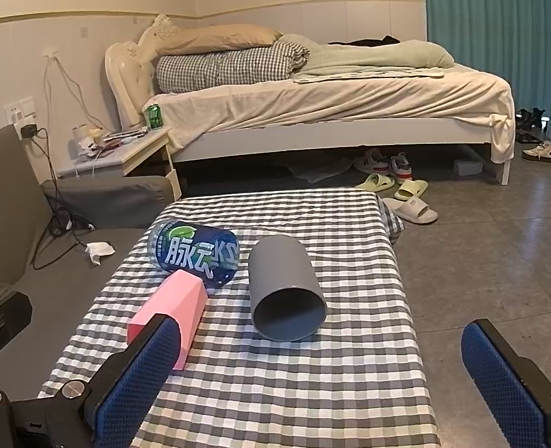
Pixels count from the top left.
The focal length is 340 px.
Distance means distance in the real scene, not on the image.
distance from point (483, 43) to point (335, 351) is roughly 3.46 meters
In this image, the depth of point (212, 111) is roughly 1.65 meters.
From the lens, point (277, 117) is about 1.62 meters away.
Between point (427, 186) and point (421, 27), the more distant from the lens is point (421, 27).
The distance from the camera to point (114, 437) is 0.07 meters.
The range from the camera to point (335, 351) is 0.30 meters.
From where the picture was taken, point (483, 43) is about 2.48 meters away.
